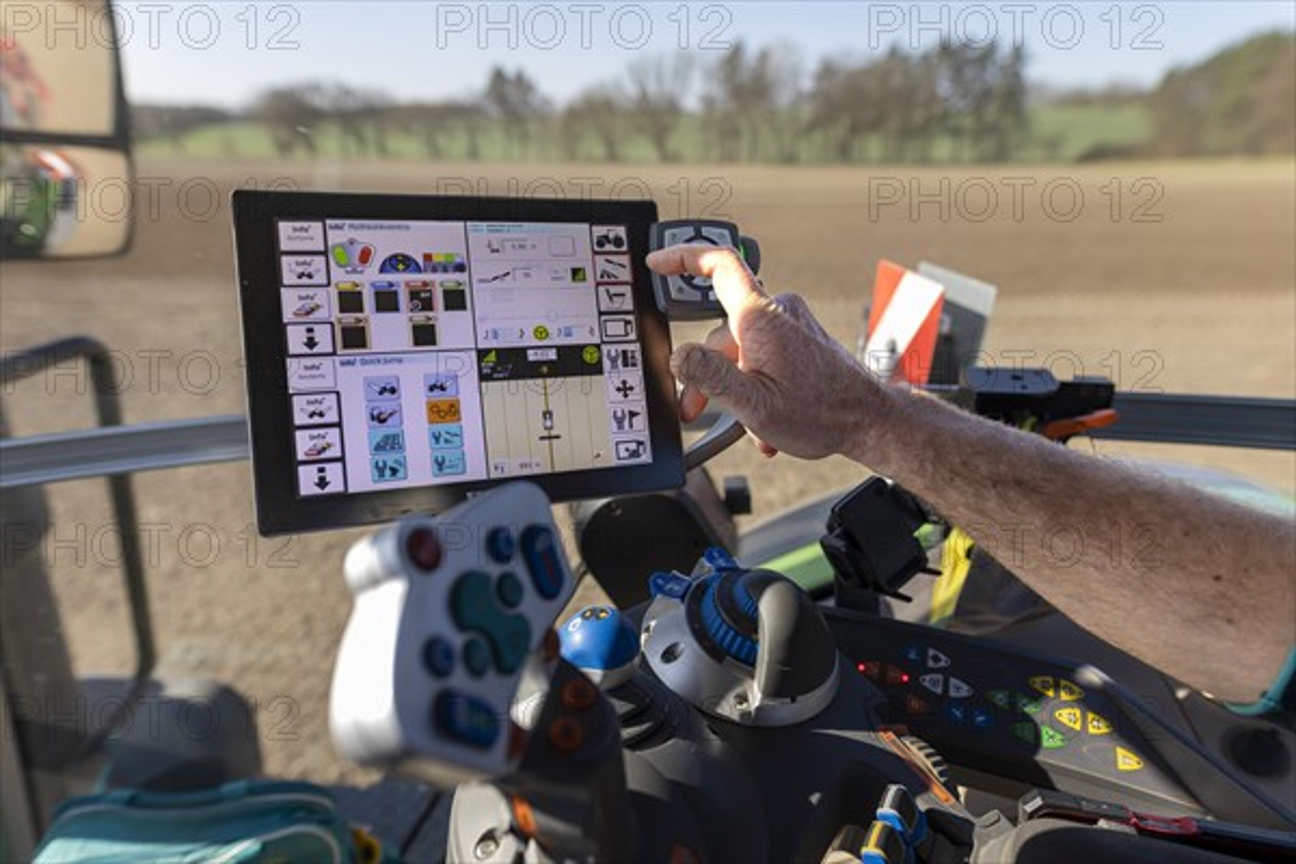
Camera-to-joystick at pixel 448,636 range in cm? Number only.
=> 49
Camera-to-touchscreen terminal at pixel 450,353 range in cm? Number only.
=> 76
Give the 3D distance separating the joystick at pixel 448,636 and the touchscreen terminal at pixel 450,353. (Unit: cm) Number only.
=> 31
is pixel 446,659 nearer to camera compared to pixel 579,461
=> Yes.
What's the distance from my viewpoint to pixel 1057,724 in cm? Number only.
=> 84
